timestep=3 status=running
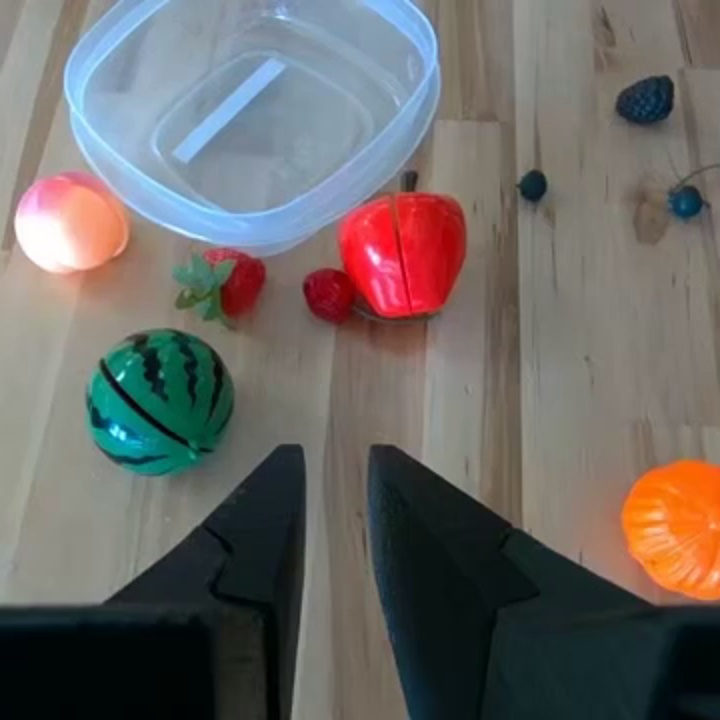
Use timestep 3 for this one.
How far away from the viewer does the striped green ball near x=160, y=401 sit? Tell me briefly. 25 cm or so.
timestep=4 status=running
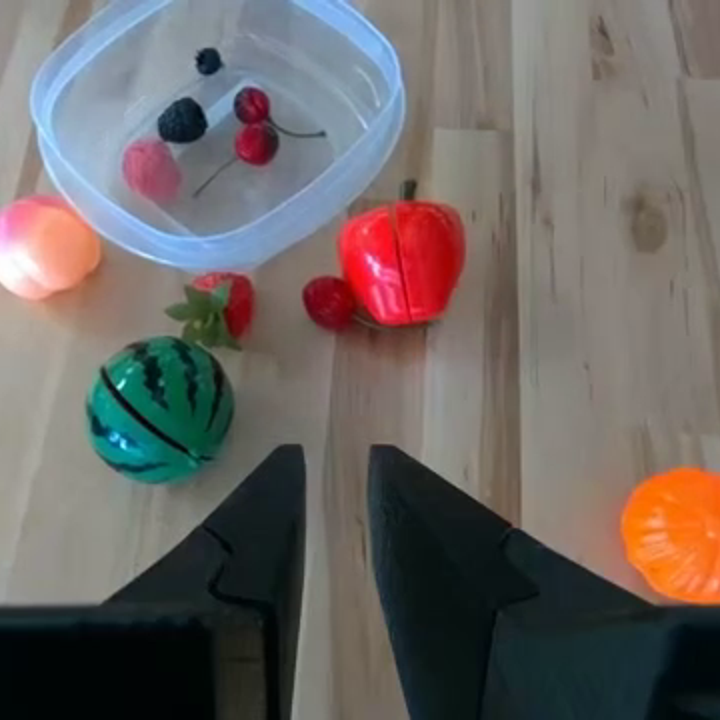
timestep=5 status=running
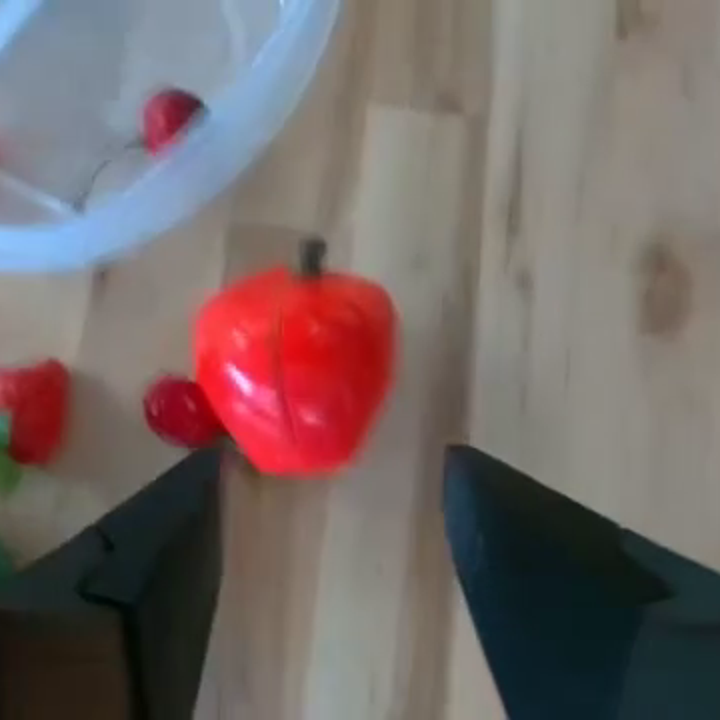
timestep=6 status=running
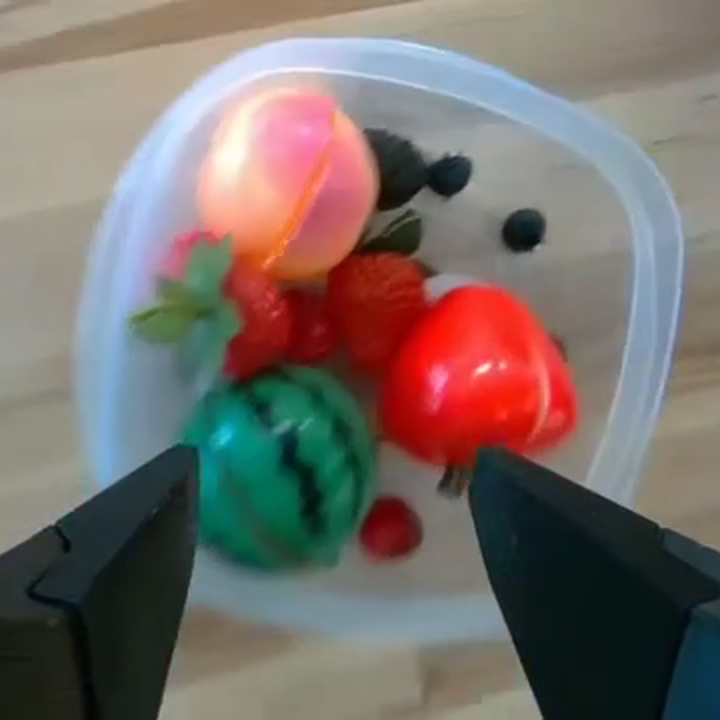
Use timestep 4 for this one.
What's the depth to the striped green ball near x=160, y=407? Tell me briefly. It's 25 cm away.
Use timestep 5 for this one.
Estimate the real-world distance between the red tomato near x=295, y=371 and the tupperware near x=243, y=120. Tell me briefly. 11 cm
